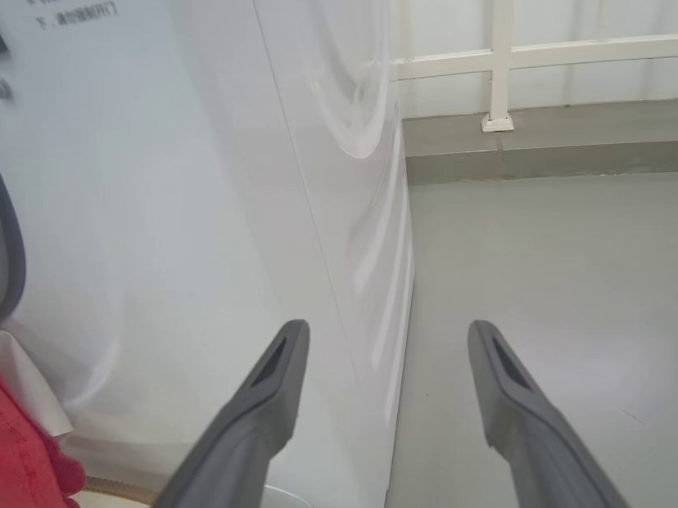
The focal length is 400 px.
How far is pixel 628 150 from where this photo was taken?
79.4cm

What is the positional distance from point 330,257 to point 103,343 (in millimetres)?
155

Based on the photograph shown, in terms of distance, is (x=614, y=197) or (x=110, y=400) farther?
(x=614, y=197)

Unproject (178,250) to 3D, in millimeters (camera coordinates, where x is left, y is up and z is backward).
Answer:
(69, 1, -179)

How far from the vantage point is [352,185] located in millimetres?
294

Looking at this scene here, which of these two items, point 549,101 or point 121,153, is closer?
point 121,153

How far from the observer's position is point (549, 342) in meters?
0.531

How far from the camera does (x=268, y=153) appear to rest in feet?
0.557

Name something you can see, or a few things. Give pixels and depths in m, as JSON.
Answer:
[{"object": "white railing", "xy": [589, 46], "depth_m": 0.821}]

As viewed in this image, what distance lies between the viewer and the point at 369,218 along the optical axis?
1.131 ft

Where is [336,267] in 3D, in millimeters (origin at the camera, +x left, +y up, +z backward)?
(1, -9, -259)

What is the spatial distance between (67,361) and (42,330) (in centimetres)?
3.0

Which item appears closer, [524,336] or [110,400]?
[110,400]

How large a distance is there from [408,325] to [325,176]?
1.305 ft

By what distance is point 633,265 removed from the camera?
1.988 feet

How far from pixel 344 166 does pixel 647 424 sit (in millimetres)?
450

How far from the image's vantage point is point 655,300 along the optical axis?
542 millimetres

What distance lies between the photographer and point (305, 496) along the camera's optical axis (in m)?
0.342
